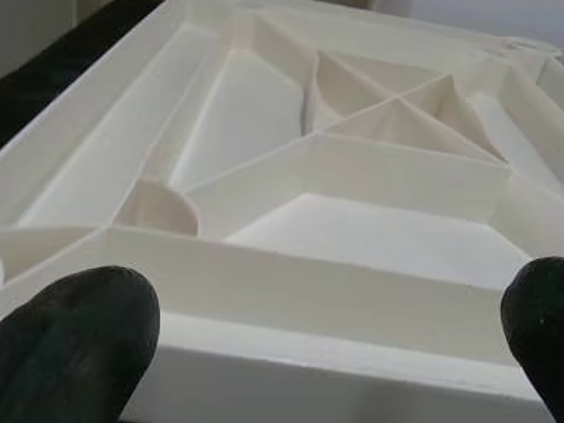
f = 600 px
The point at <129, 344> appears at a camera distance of 8.6 cm.
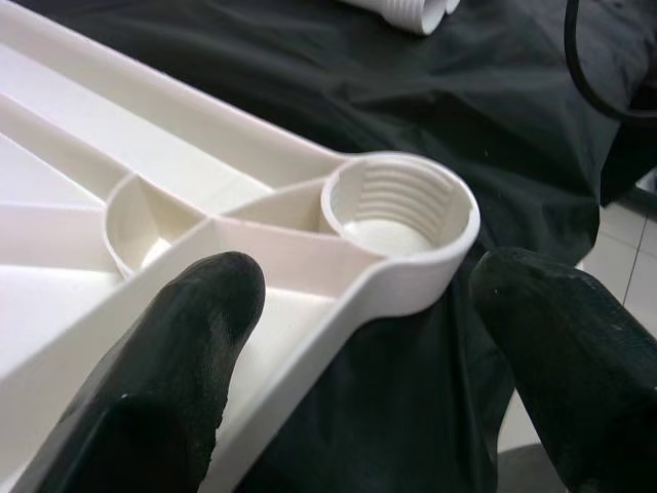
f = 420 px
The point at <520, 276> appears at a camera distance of 8.2 cm.
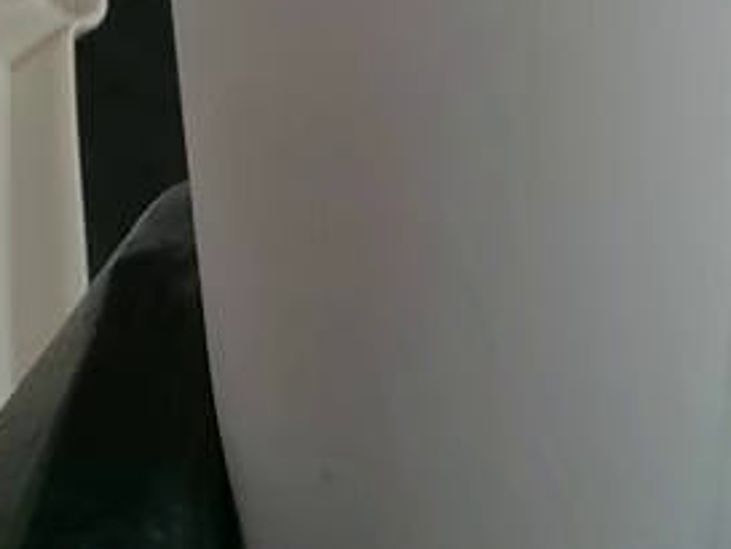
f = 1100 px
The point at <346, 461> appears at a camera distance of 5.7 cm.
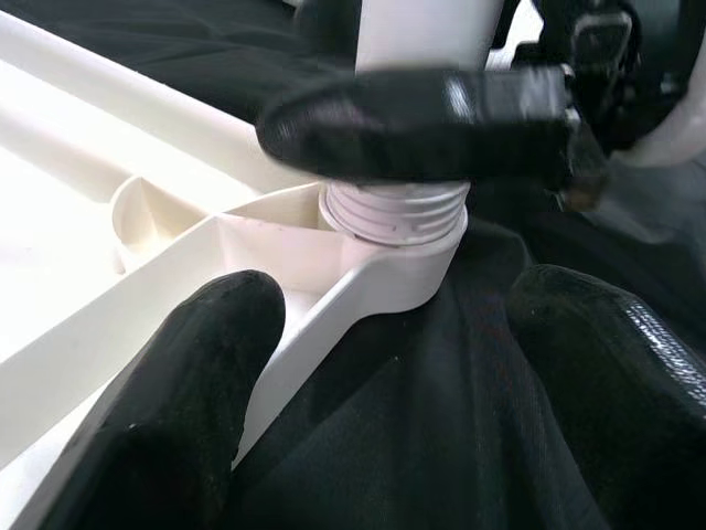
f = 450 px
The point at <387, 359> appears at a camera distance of 14.3 cm.
